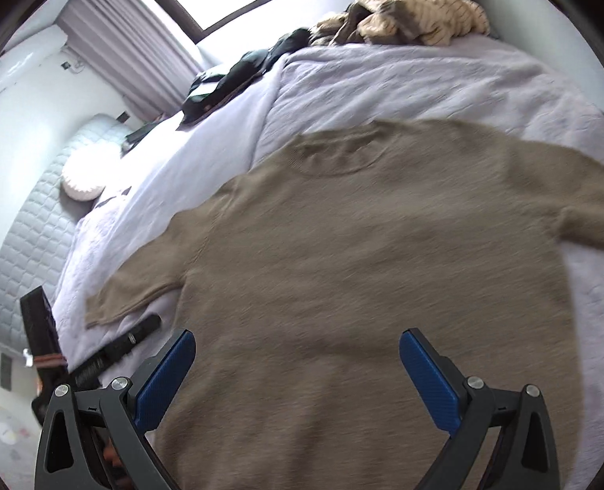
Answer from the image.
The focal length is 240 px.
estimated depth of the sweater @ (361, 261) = 21.1 cm
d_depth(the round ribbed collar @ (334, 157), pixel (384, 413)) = 17.4 cm
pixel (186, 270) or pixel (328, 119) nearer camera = pixel (186, 270)
